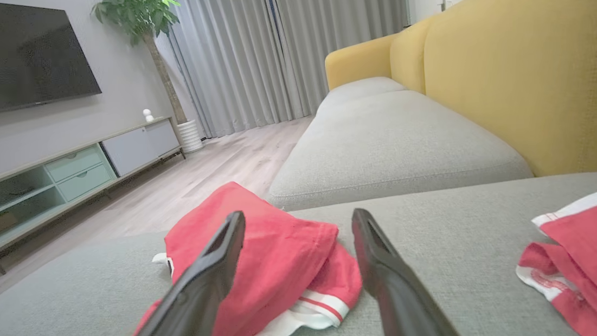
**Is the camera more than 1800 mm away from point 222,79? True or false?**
true

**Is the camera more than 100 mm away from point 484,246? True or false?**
true

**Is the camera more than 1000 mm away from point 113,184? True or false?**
true

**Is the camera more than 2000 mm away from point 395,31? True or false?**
true

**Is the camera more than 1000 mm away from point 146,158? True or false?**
true

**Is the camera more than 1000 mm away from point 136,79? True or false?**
true

